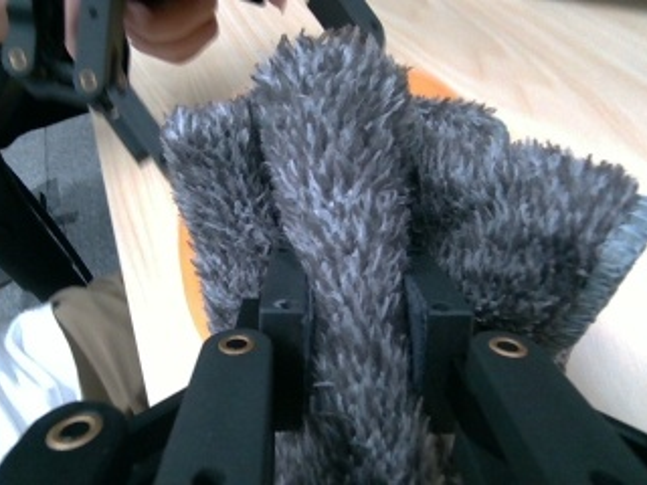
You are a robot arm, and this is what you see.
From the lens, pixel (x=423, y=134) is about 10cm away.
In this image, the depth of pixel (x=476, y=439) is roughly 7cm.
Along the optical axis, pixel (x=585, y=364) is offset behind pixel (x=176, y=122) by 8cm.
